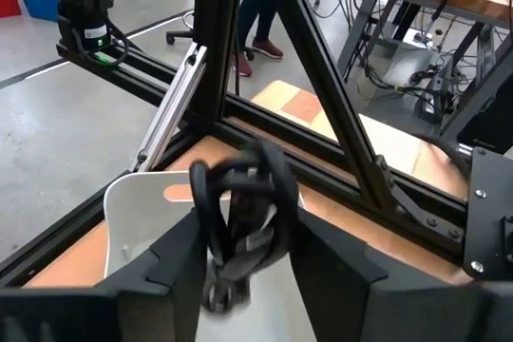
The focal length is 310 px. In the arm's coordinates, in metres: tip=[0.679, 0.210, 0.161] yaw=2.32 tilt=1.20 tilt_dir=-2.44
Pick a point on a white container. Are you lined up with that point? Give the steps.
White container: pixel (142, 204)
Going straight down, the gripper lands: below the picture
Offset right in the picture ~ -0.060 m
Offset up in the picture ~ 0.084 m
Picture right, in the arm's axes = (cos(yaw), sin(yaw)) = (cos(2.32), sin(2.32)) = (-0.681, 0.732)
Picture up, in the arm's axes = (-sin(yaw), cos(yaw)) = (-0.732, -0.681)
Move = offset right * picture right + offset up * picture up = -0.060 * (-0.681, 0.732) + 0.084 * (-0.732, -0.681) = (-0.021, -0.101) m
Goal = tip + move = (0.679, 0.210) + (-0.021, -0.101) = (0.658, 0.109) m
Distance to move = sqrt((-0.021)**2 + (-0.101)**2) = 0.103 m
Lined up (within 0.02 m)? 0.103 >= 0.02, so no
